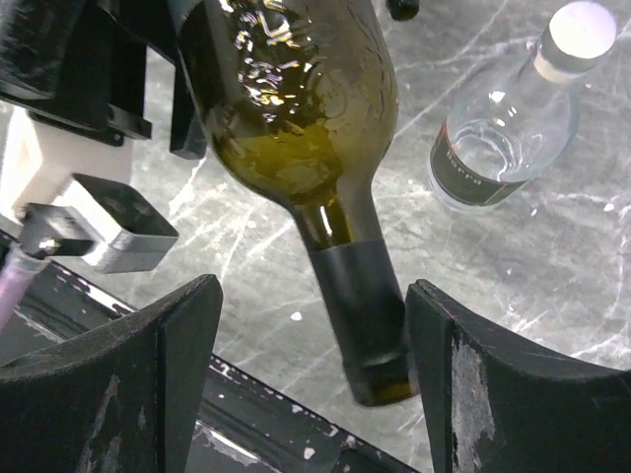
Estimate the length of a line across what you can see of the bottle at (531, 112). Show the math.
Actual size ≈ 8.3 cm
Opposite edges: (486, 65), (565, 148)
Apparent size = sqrt((565 - 486)^2 + (148 - 65)^2) = 115 px
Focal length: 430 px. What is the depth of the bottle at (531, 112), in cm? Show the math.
Depth = focal length * actual size / apparent size = 430 * 8.3 / 115 = 31.0 cm
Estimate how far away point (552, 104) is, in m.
0.271
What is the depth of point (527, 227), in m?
0.433
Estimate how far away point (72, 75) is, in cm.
16.1
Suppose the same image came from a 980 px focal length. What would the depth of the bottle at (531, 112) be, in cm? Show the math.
Depth = focal length * actual size / apparent size = 980 * 8.3 / 115 = 70.7 cm
